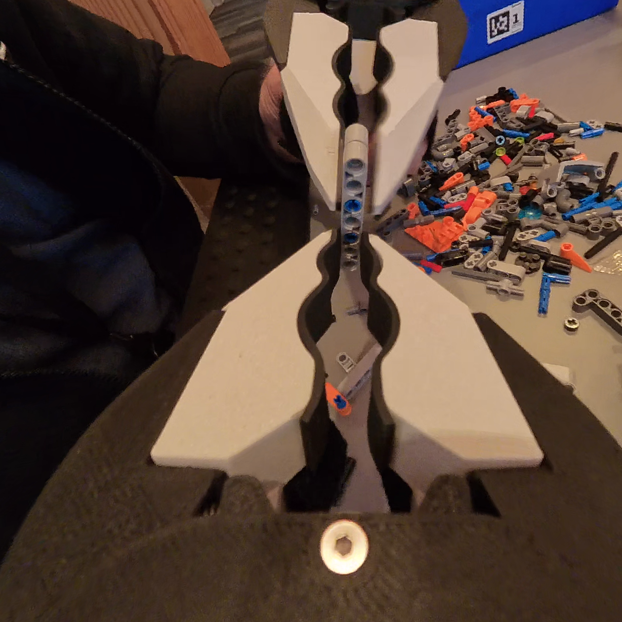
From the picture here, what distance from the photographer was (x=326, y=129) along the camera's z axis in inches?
5.37

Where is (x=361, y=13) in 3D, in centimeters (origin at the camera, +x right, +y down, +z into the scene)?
(2.4, -14.0, 17.2)

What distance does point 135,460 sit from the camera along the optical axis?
6.8cm

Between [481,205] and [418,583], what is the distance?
0.935 feet

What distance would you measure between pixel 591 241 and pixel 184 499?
0.278 metres

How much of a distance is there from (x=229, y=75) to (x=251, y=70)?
0.073 ft

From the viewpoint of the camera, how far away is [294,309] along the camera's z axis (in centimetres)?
9.6

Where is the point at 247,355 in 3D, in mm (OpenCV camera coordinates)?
(-12, 8, 85)

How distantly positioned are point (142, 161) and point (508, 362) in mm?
320

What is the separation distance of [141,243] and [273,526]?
1.071 feet

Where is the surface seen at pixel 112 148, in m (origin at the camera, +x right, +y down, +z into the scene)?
(-0.145, -0.123, 0.301)

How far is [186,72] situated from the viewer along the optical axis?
1.219 feet

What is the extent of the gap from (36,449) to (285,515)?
0.756ft

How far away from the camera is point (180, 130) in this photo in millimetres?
372

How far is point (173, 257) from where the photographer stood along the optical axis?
0.352 meters

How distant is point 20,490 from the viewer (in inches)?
8.92

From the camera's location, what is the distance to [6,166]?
263 millimetres

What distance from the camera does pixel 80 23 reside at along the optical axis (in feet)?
1.072
